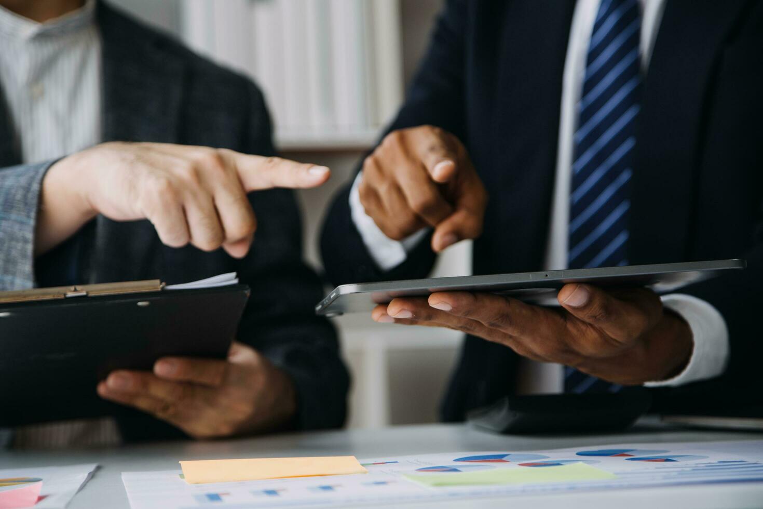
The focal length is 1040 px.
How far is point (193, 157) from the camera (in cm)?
62.1
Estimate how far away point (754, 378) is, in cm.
68.8
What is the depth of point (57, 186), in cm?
65.9
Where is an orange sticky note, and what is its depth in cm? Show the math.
Position in the image: (269, 468)
Endpoints: (183, 471), (362, 465)
Size in the image = √((362 - 183)² + (471 - 465)²) = 179 px
Real size ≈ 8.2 cm
Distance from the camera = focal length × real size / size in the image = 1040 × 8.2 / 179 = 47.6 cm
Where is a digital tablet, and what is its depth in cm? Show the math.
Position in the image: (526, 284)
Endpoints: (315, 308), (745, 266)
Size in the image = √((745 - 315)² + (308 - 266)²) = 432 px
Real size ≈ 20.3 cm
Distance from the camera = focal length × real size / size in the image = 1040 × 20.3 / 432 = 48.9 cm
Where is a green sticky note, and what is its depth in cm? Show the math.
Position in the image: (516, 476)
Endpoints: (406, 477), (613, 474)
Size in the image = √((613 - 406)² + (477 - 474)²) = 207 px
Real size ≈ 8.8 cm
Distance from the camera = focal length × real size / size in the image = 1040 × 8.8 / 207 = 44.2 cm
